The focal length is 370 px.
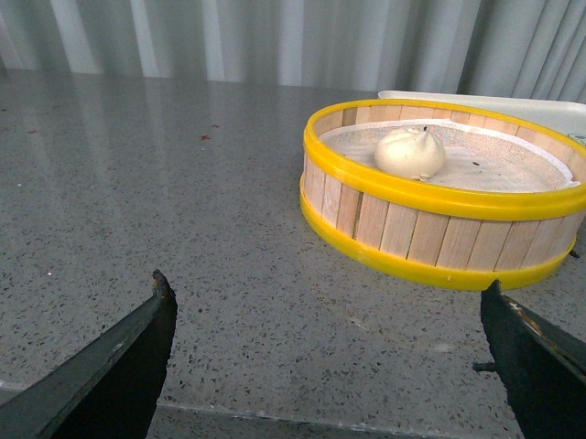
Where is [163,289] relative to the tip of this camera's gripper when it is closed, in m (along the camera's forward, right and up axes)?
(-0.007, -0.043, 0.004)

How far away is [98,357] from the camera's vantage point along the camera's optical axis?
71mm

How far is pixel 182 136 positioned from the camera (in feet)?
1.478

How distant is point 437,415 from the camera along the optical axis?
16.1 centimetres

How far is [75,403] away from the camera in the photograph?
6.1cm

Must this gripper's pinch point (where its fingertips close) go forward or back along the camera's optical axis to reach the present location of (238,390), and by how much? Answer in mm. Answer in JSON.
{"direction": "forward", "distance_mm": 66}

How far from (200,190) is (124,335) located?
265mm

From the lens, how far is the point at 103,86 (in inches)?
26.64

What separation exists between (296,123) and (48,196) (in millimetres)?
320

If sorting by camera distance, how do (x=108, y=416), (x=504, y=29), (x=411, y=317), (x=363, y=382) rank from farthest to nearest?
1. (x=504, y=29)
2. (x=411, y=317)
3. (x=363, y=382)
4. (x=108, y=416)

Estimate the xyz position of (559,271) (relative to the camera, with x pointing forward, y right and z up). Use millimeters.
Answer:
(253, 187, -33)

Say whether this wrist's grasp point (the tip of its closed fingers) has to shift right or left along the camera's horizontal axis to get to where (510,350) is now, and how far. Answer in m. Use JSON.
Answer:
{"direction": "right", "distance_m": 0.043}

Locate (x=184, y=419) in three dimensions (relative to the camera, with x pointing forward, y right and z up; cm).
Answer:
(15.9, -4.8, -8.6)

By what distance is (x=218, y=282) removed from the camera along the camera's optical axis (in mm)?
229

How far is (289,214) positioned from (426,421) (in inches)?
7.17

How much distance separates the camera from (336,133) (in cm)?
35.6

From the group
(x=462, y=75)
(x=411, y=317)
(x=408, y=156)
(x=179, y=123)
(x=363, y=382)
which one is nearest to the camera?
(x=363, y=382)

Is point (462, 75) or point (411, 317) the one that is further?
point (462, 75)

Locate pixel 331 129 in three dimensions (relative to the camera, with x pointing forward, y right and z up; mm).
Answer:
(351, 38, 92)

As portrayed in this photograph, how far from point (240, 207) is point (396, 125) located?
0.653 ft

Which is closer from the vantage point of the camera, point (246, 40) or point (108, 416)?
point (108, 416)

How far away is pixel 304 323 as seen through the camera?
204 mm

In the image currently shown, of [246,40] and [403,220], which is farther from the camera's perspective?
[246,40]

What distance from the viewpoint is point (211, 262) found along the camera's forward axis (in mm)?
245

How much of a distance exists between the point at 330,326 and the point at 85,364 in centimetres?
14.9

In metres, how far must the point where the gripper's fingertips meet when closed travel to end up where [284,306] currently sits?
0.116
